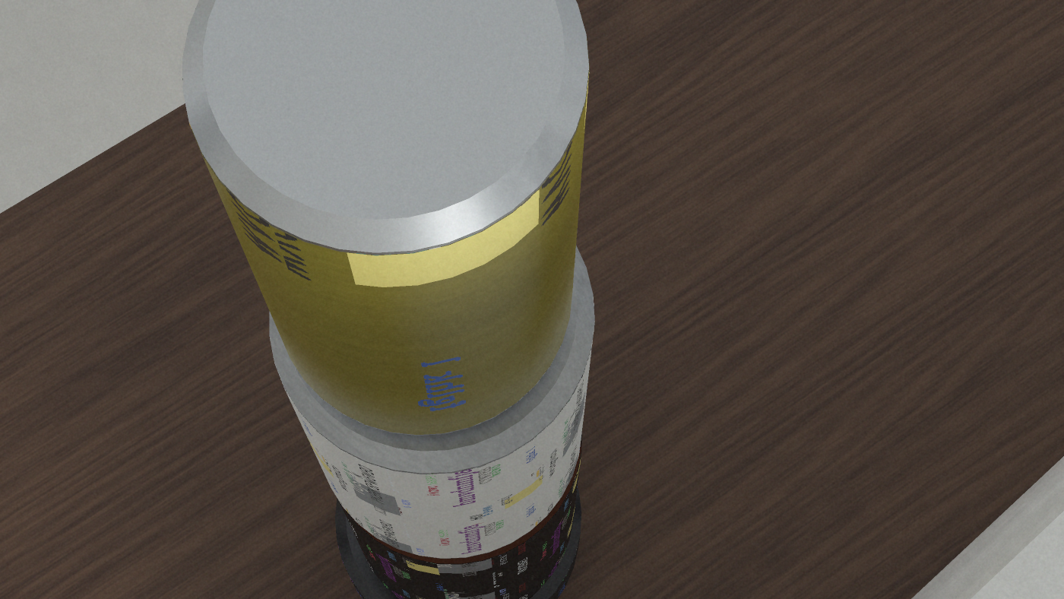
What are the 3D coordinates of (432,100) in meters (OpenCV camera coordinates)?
(-0.016, -0.032, 0.280)

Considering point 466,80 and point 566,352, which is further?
point 566,352

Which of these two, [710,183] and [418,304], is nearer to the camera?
[418,304]

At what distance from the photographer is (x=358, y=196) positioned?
275 millimetres

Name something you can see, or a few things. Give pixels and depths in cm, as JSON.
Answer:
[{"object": "can", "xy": [400, 190], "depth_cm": 27.5}]

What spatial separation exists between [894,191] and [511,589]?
23.5cm

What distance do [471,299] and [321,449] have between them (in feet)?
0.402

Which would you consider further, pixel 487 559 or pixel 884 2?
pixel 884 2

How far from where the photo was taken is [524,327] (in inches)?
13.41

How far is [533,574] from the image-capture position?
1.823ft

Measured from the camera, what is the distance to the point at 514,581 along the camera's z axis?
546 millimetres

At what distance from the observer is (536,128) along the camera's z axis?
10.97 inches

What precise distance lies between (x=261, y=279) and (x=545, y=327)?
6.2 centimetres

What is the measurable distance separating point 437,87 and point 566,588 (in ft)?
1.242

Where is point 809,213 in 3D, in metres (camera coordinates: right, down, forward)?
(0.107, -0.033, 0.680)

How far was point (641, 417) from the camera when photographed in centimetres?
65.3

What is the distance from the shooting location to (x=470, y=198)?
0.275 metres

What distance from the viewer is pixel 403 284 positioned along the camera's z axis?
291 mm
